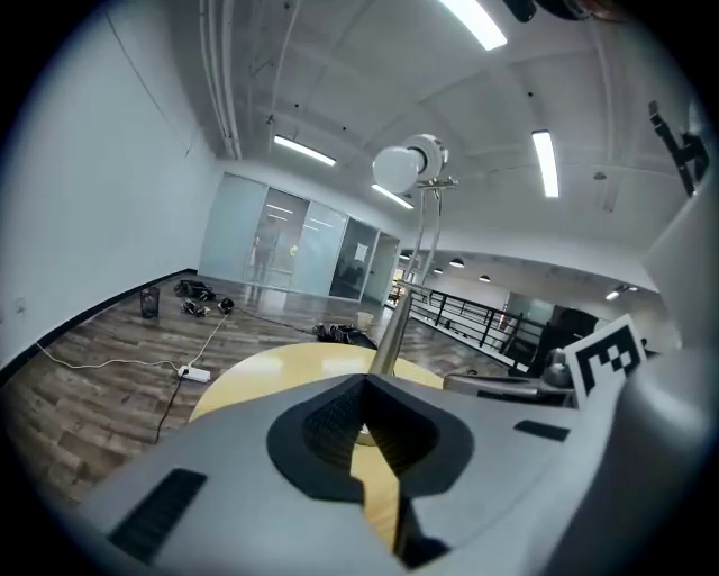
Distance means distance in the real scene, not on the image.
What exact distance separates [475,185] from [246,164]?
543.0 cm

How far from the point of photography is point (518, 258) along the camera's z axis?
2730mm

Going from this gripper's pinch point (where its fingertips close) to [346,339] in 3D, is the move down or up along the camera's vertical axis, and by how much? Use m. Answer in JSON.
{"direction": "down", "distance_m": 0.560}

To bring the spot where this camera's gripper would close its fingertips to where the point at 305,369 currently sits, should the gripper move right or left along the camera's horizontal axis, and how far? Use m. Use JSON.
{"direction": "left", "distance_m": 0.145}

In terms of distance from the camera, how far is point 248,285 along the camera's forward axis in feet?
11.886

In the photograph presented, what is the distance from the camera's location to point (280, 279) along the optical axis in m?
4.073

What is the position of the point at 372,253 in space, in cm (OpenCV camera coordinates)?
(33.0, -111.1, 515.2)

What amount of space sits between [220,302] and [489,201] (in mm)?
5769

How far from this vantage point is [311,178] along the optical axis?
3849 millimetres

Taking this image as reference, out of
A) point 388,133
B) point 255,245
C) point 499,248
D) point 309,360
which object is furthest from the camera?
point 255,245

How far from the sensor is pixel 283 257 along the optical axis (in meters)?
4.010

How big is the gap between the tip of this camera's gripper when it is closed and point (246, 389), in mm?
289

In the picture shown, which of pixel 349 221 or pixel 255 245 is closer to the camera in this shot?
pixel 255 245

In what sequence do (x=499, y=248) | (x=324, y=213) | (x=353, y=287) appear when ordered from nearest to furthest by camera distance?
(x=499, y=248), (x=324, y=213), (x=353, y=287)

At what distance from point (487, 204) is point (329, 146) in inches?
158.30

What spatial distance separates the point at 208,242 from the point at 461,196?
20.958ft

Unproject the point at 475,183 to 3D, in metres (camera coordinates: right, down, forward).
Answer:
(2.672, -2.483, 3.161)

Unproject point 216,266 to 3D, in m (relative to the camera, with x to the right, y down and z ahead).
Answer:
(-3.405, -0.555, 3.247)

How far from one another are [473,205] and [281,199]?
479.6 cm

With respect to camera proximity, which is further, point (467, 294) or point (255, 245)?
point (467, 294)

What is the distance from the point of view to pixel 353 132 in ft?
9.381

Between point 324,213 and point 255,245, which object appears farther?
point 324,213

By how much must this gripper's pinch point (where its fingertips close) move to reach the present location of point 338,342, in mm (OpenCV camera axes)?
(-303, 626, 2003)

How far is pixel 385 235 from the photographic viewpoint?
213.66 inches

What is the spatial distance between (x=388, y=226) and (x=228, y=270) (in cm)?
465.1

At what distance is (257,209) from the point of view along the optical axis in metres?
3.455

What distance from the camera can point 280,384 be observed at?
30.1 centimetres
